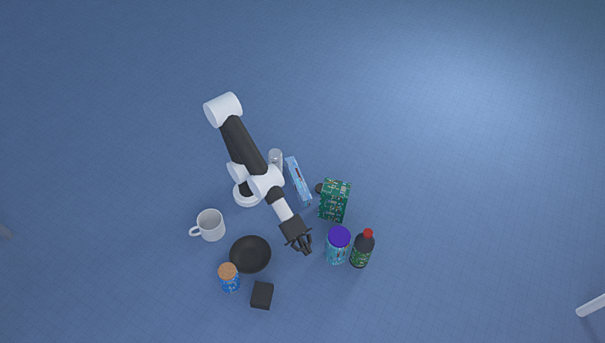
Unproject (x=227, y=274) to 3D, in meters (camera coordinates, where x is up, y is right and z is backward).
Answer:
(-0.307, -0.222, -1.178)

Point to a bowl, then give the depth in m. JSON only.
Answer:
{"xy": [250, 254], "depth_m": 1.343}

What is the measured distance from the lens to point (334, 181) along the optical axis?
1.33 m

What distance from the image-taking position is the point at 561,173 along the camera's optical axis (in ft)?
5.25

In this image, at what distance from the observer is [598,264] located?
4.487ft

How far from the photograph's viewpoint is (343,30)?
84.07 inches

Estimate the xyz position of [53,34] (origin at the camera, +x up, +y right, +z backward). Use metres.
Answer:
(0.701, -1.276, -2.031)

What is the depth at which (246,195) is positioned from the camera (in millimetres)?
1432

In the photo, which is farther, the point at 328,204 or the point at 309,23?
the point at 309,23

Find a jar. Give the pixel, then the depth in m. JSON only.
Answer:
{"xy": [228, 277], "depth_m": 1.172}

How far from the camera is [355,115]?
175.6 centimetres

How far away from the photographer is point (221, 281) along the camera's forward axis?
1.19 metres

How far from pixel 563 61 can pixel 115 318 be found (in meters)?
2.32

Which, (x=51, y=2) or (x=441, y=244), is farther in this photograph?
(x=51, y=2)

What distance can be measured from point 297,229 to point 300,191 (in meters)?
0.23

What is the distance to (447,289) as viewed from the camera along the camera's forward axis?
1.29 metres

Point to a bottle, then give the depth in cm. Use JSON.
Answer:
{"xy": [362, 249], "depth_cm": 121.7}

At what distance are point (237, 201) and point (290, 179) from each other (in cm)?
22.3

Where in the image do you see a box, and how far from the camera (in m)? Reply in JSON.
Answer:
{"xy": [333, 199], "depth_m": 1.321}

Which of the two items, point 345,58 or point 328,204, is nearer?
point 328,204

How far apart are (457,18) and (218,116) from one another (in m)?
1.69
